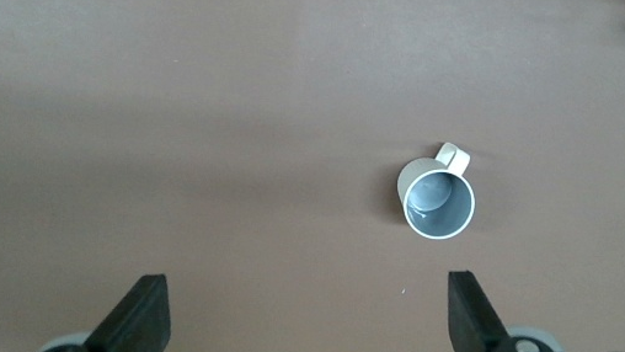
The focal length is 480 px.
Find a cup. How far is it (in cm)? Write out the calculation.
Location: (438, 197)
Endpoints: (399, 196), (470, 188)
Size in the image = √((470 − 399)² + (196 − 188)²) = 71 px
Real size ≈ 9.1 cm
Depth = focal length × real size / size in the image = 480 × 9.1 / 71 = 61.5 cm
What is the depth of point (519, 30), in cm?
62.3
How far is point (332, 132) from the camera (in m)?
0.637
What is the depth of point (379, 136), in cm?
63.7
